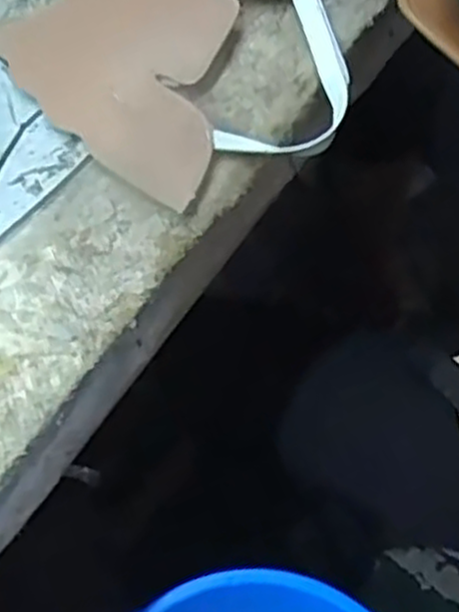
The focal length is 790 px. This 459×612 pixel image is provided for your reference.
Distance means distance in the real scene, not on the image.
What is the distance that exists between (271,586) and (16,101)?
0.366m

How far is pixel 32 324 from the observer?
1.269 feet

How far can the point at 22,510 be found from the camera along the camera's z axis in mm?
401

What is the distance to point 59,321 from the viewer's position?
15.22 inches

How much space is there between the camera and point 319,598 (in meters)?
0.555

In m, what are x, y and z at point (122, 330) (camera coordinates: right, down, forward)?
(-0.053, 0.012, 0.390)

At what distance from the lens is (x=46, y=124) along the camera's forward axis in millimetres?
422

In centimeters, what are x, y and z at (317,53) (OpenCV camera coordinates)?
(4.8, -13.8, 42.4)

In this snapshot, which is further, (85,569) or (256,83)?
(85,569)

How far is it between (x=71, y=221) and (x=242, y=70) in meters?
0.131

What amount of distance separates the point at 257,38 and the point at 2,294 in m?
0.202

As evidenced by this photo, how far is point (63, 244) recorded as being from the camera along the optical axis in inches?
15.75

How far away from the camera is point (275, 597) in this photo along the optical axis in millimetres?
562

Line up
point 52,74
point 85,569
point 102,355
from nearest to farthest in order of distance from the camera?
point 102,355
point 52,74
point 85,569

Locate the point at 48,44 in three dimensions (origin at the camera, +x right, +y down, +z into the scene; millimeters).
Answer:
(-99, -143, 427)

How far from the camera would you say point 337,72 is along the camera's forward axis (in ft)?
1.376

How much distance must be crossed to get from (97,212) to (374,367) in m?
0.257

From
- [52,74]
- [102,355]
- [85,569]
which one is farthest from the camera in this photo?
[85,569]

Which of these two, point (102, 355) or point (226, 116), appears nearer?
point (102, 355)

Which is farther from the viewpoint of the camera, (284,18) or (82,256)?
(284,18)

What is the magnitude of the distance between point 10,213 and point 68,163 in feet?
0.132

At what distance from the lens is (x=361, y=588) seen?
3.171 feet

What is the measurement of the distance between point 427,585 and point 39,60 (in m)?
0.802
